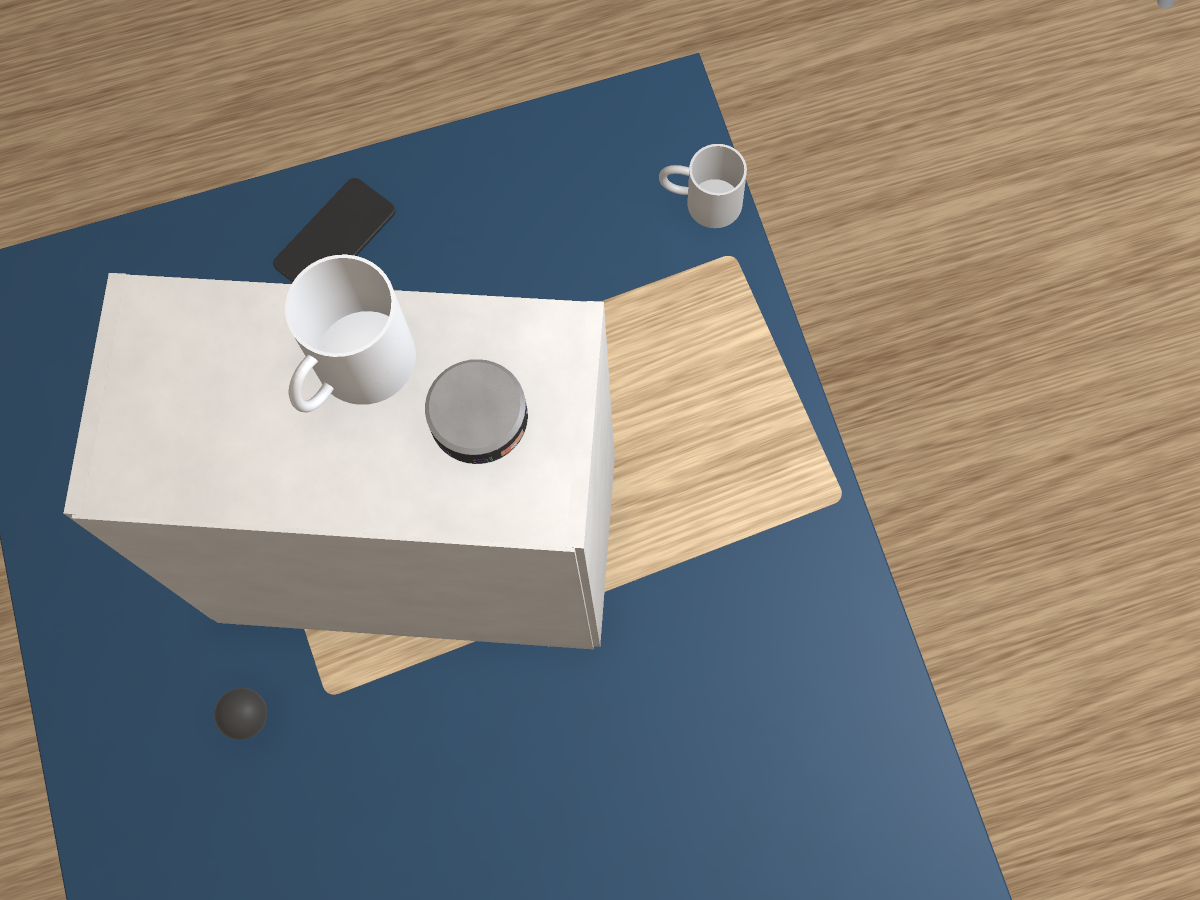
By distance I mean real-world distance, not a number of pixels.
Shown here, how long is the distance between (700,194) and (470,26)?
107.0cm

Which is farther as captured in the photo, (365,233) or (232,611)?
(365,233)

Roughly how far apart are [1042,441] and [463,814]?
1228 millimetres

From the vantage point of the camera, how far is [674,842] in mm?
1645

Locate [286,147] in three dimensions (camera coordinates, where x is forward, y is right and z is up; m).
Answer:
(2.638, -0.544, 0.525)

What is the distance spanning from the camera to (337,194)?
188.4 centimetres

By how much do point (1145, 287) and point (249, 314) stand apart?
5.540 ft

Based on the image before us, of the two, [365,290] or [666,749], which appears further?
[666,749]

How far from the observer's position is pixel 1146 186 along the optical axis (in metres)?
2.57

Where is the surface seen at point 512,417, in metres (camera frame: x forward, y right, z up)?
(1.270, -0.073, 0.027)

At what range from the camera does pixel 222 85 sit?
2.68m

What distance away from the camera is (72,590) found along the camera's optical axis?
1.75 metres

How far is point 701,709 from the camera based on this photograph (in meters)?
1.69

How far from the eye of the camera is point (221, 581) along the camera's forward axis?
1.50 m

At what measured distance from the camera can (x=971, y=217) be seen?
2.56m

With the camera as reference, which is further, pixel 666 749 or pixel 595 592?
pixel 666 749

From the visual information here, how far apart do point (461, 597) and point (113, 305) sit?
0.43 meters
